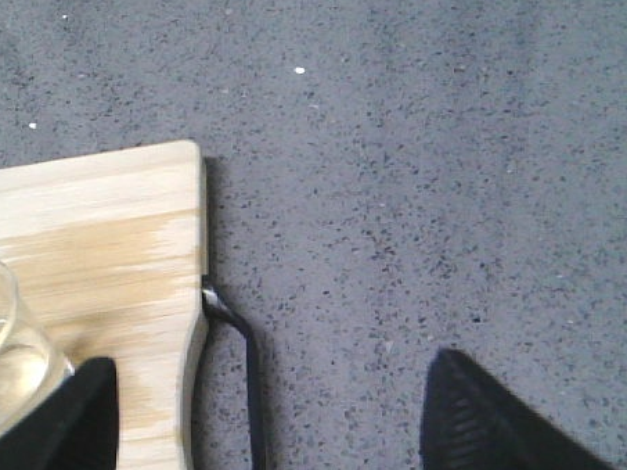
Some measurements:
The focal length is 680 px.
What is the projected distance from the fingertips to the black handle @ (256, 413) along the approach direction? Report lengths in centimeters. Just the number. 9.9
